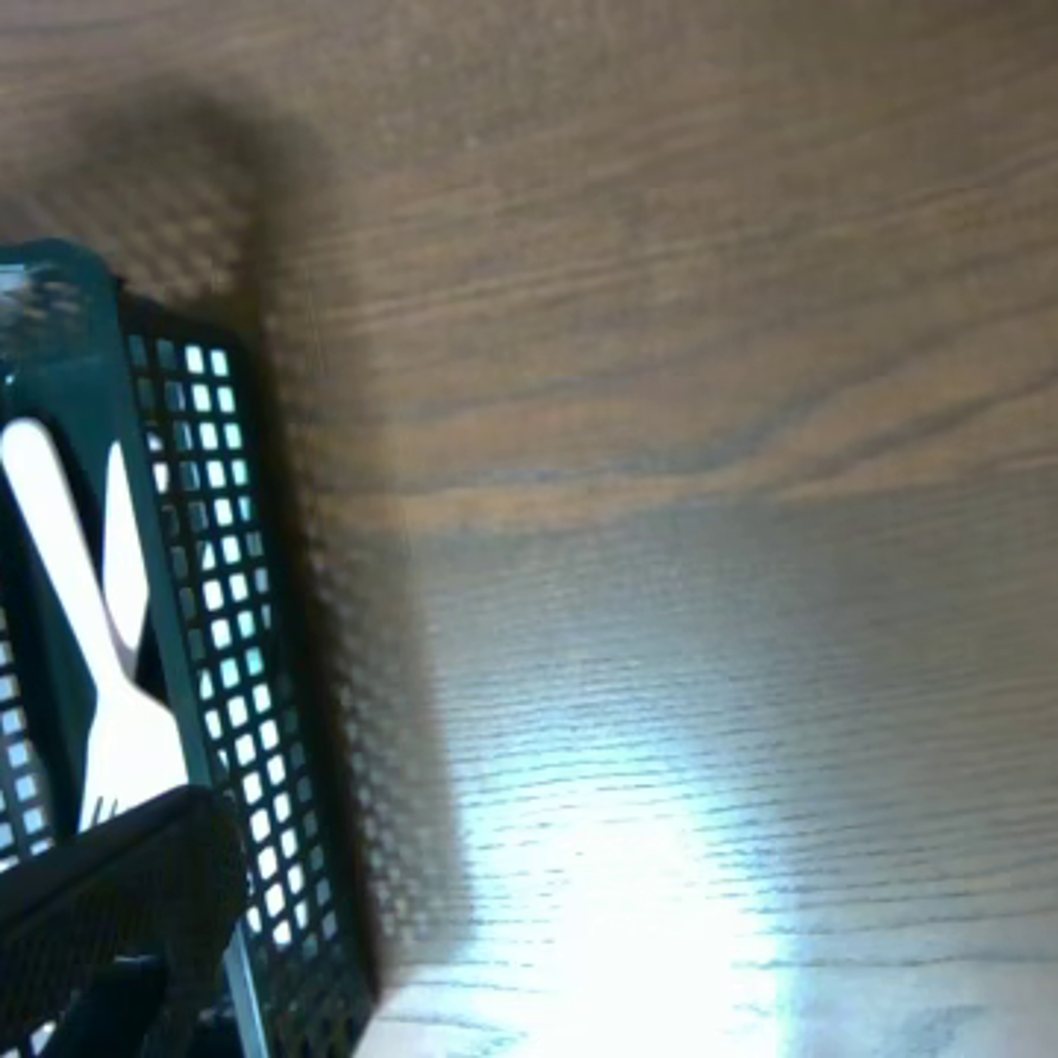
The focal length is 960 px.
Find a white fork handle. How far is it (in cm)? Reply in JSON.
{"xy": [30, 465], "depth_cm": 34.0}
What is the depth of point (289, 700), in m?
0.325
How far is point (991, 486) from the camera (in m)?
0.307
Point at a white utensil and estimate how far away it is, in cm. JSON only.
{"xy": [136, 759], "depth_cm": 33.7}
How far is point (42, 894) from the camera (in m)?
0.072
